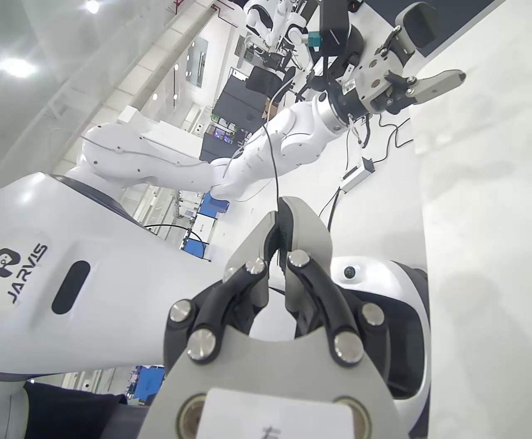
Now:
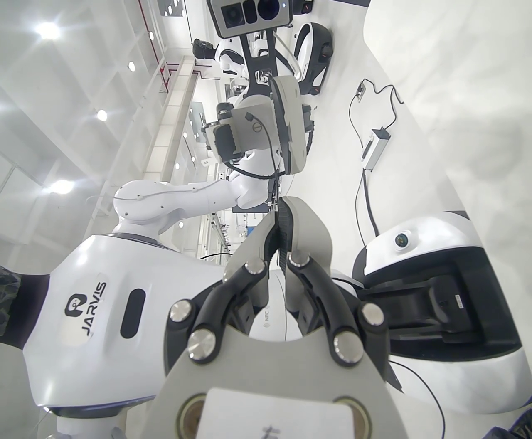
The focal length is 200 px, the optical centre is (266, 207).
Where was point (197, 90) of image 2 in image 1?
[208, 27]
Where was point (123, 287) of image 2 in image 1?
[66, 256]
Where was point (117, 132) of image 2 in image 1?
[102, 31]
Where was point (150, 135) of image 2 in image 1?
[138, 51]
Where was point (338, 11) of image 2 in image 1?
[380, 27]
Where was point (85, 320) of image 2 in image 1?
[14, 284]
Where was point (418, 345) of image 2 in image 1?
hidden
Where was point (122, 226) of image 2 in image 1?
[81, 171]
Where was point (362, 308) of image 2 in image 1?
on the gripper
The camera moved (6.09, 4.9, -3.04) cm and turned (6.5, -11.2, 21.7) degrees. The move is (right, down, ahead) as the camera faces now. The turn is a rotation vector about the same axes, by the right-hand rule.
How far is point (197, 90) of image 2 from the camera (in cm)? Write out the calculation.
Match in image 1: (208, 27)
Lens distortion: too large to triangulate
Estimated depth ≈ 595.6 cm
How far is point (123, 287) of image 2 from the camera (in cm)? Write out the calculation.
Match in image 1: (66, 256)
Lens distortion: too large to triangulate
Estimated depth ≈ 29.8 cm
